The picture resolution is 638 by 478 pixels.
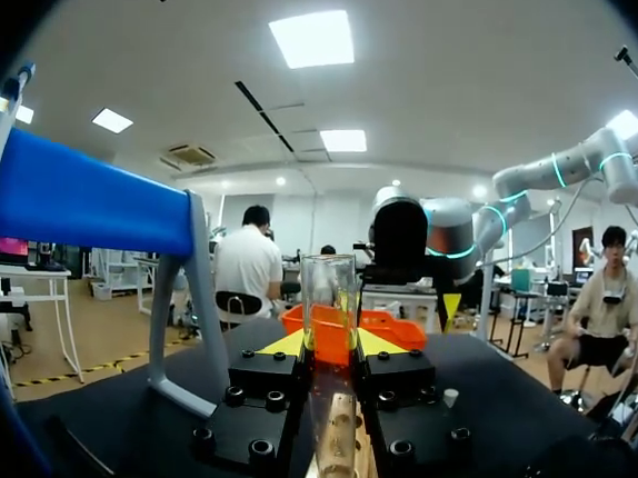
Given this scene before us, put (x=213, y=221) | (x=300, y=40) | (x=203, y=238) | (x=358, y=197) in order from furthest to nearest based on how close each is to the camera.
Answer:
(x=213, y=221)
(x=358, y=197)
(x=300, y=40)
(x=203, y=238)

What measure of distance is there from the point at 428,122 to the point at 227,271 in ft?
8.801

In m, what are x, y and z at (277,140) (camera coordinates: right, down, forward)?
(-0.628, -1.460, 3.264)

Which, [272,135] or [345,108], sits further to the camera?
[272,135]

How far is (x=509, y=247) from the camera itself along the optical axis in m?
4.452

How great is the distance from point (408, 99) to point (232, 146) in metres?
2.678

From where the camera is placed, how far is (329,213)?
5397 millimetres

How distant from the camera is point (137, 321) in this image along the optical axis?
2091 mm

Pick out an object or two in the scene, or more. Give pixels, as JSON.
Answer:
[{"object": "tube", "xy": [329, 299]}, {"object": "rack", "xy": [366, 472]}]

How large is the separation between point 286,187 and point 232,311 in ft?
13.563

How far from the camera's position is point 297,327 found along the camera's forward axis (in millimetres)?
436

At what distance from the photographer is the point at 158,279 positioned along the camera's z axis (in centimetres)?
23.1

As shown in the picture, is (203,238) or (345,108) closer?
(203,238)

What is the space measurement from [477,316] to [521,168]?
12.886 feet

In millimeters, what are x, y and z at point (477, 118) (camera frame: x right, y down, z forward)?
(1821, -1425, 2029)

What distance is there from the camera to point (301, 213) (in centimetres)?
553.0

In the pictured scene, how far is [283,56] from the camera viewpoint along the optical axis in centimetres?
150.6

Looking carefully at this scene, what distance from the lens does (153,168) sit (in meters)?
3.948
